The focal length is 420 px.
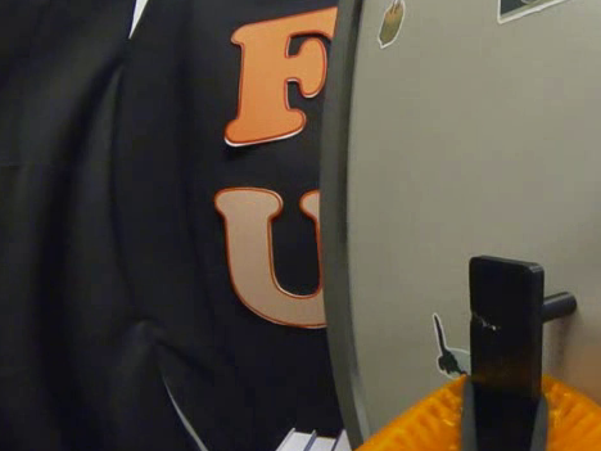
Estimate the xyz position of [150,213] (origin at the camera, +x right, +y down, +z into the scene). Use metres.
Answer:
(-0.348, -0.017, 0.894)

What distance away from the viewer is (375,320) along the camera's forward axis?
0.29 metres

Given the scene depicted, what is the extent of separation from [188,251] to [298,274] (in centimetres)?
27.1

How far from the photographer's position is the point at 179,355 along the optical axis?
93.6cm

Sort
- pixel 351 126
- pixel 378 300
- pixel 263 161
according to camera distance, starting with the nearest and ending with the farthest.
pixel 378 300, pixel 351 126, pixel 263 161

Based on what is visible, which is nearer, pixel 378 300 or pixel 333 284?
pixel 378 300

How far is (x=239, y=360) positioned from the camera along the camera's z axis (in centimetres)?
92.5

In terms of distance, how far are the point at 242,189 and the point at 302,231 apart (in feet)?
0.52

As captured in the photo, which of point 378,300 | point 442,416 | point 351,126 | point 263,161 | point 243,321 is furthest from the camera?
point 243,321

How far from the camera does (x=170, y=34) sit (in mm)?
875

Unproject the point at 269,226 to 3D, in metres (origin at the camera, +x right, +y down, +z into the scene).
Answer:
(-0.064, 0.004, 0.830)

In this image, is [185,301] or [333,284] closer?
[333,284]

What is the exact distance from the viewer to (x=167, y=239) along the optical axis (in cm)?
90.4

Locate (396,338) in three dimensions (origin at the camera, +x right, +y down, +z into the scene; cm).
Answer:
(5.8, 8.6, 26.3)

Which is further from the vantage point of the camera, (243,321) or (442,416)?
(243,321)

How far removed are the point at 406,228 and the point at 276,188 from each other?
23.27 inches

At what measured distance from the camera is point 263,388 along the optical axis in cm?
92.3

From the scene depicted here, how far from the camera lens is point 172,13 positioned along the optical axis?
0.87 meters

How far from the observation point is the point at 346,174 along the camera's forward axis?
33.4cm

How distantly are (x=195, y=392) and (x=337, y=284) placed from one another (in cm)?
80.7

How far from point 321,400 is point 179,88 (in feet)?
2.73

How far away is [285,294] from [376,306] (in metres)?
0.57

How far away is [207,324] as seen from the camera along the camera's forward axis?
934mm
